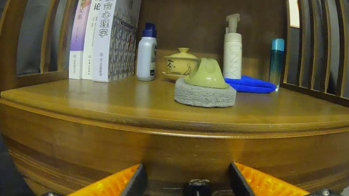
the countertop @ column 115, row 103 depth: 182 millimetres
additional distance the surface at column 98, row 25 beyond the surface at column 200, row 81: 94 millimetres
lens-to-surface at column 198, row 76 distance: 207 millimetres
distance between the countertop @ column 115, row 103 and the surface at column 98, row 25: 214 millimetres
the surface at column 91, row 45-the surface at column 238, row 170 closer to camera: The surface at column 238, row 170
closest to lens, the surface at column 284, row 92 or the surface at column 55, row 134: The surface at column 55, row 134
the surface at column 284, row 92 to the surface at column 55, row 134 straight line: 412 millimetres
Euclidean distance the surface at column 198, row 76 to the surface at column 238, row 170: 126 millimetres
